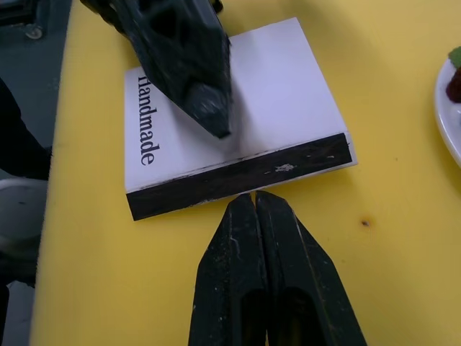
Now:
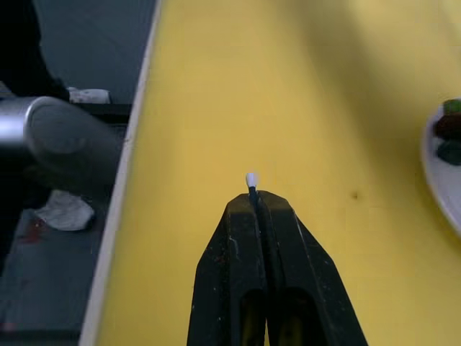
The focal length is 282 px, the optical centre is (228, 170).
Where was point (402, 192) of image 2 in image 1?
[432, 198]
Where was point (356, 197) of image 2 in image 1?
[366, 224]
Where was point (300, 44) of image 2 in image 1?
hidden
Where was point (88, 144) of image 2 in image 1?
hidden
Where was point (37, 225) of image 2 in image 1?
hidden
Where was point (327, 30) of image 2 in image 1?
[274, 17]
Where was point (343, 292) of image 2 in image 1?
on the gripper
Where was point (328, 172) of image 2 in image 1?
[320, 200]
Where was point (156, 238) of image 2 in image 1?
out of view
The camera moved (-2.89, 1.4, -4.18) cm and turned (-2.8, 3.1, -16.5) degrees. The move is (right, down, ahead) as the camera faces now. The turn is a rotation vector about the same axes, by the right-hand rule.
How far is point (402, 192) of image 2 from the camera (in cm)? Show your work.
Same point in image 1: (432, 198)
Lens distortion: small
Corrected for the turn = (432, 198) rotated by (2.8, -3.1, 16.5) degrees = (395, 236)
Parallax in y = 236 − 192 = 44 px
Pixels from centre = 236 − 170 = 66 px
Depth = (focal length × move down − pixels from centre × move ahead) / parallax = (282 × 1.4 − 66 × (-4.18)) / 44 = (394.8 − (-275.88)) / 44 = 670.68 / 44 = 15.2 cm
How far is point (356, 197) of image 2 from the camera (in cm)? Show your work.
Same point in image 1: (366, 224)
Lens distortion: small
Corrected for the turn = (366, 224) rotated by (2.8, -3.1, 16.5) degrees = (328, 242)
Parallax in y = 242 − 197 = 45 px
Pixels from centre = 242 − 170 = 72 px
Depth = (focal length × move down − pixels from centre × move ahead) / parallax = (282 × 1.4 − 72 × (-4.18)) / 45 = (394.8 − (-300.96)) / 45 = 695.76 / 45 = 15.5 cm
